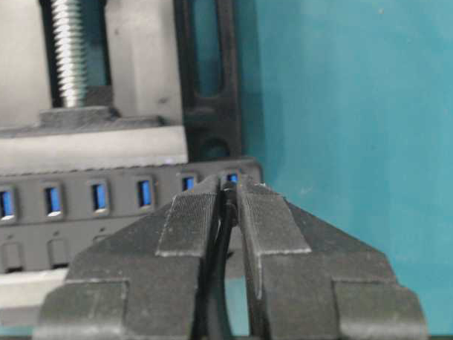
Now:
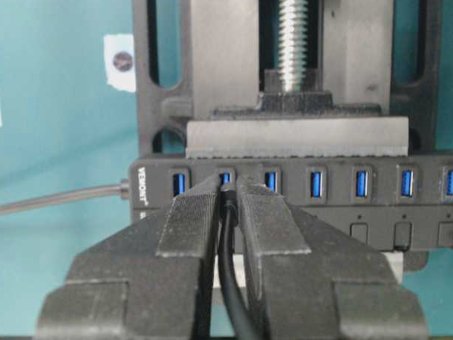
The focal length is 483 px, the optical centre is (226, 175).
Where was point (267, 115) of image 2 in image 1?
[46, 131]
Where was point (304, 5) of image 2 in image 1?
[79, 24]
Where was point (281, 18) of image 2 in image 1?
[57, 37]
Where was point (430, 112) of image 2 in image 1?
[234, 122]
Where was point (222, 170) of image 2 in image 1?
[1, 188]
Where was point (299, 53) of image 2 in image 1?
[79, 70]
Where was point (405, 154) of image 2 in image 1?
[185, 162]
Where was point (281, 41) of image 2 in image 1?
[59, 59]
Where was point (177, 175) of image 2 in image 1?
out of view
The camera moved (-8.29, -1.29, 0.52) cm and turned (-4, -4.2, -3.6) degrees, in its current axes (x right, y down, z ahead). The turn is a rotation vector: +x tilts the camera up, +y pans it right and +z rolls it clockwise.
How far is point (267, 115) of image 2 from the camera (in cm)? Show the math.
Same point in image 1: (46, 131)
Lens distortion: small
Without the rotation = (46, 131) rotated by (4, 4.2, 3.6) degrees = (88, 88)
Disparity in x = 88 − 267 = -179 px
Pixels from centre = 88 − 226 = -138 px
Depth = (focal length × move right − pixels from centre × move ahead) ÷ disparity = (483 × (-8.29) − (-138) × 0.52) ÷ (-179) = (-4004.07 − (-71.76)) ÷ (-179) = -3932.31 ÷ (-179) = 22.0 cm
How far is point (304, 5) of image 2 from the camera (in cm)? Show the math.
Same point in image 1: (79, 24)
Lens distortion: small
Without the rotation = (79, 24) rotated by (4, 4.2, 3.6) degrees = (125, -19)
Disparity in x = 125 − 304 = -179 px
Pixels from centre = 125 − 226 = -101 px
Depth = (focal length × move right − pixels from centre × move ahead) ÷ disparity = (483 × (-8.29) − (-101) × 0.52) ÷ (-179) = (-4004.07 − (-52.52)) ÷ (-179) = -3951.55 ÷ (-179) = 22.1 cm
